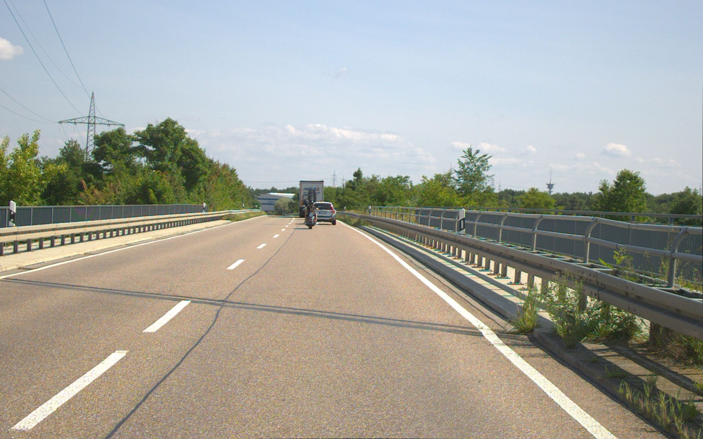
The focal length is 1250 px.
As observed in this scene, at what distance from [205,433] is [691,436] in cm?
316

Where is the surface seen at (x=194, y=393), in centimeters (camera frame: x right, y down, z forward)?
(-126, 144, 1018)

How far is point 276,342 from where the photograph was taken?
44.9 feet

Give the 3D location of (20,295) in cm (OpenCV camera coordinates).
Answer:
(-516, 125, 1969)

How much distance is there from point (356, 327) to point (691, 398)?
20.3 feet

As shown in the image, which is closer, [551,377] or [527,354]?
[551,377]

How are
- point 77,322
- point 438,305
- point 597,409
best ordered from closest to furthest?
point 597,409
point 77,322
point 438,305

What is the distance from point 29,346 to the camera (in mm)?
13109

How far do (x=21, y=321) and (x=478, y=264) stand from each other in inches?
584

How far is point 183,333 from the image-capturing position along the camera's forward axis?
1444cm

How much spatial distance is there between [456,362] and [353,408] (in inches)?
106

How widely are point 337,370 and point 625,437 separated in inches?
148

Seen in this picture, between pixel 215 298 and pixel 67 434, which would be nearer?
pixel 67 434

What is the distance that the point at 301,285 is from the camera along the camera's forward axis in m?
22.4

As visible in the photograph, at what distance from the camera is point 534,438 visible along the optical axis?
8.39 metres

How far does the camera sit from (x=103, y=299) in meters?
19.0

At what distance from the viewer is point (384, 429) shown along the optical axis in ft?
28.5

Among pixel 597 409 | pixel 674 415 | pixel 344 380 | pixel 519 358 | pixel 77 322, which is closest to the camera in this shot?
pixel 674 415

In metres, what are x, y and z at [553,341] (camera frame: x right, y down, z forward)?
(2.16, 1.33, 13.31)

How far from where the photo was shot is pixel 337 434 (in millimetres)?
8557

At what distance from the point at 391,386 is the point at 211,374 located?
1.75 meters

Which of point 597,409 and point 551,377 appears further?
point 551,377

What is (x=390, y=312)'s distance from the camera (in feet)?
56.6
